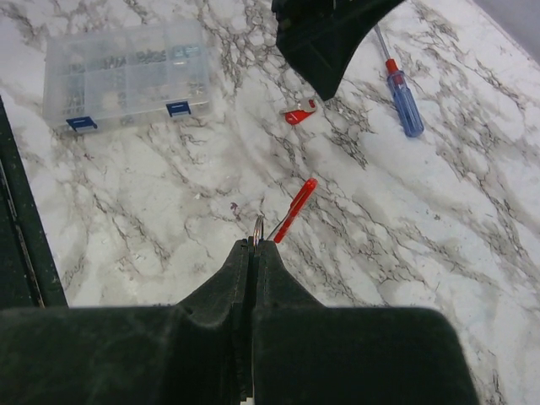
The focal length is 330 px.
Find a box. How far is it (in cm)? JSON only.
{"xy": [139, 75], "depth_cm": 41.6}
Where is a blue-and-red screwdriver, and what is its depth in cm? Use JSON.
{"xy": [406, 105], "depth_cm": 43.6}
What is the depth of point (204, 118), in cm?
44.1
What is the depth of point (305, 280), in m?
0.367
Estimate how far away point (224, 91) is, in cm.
45.8
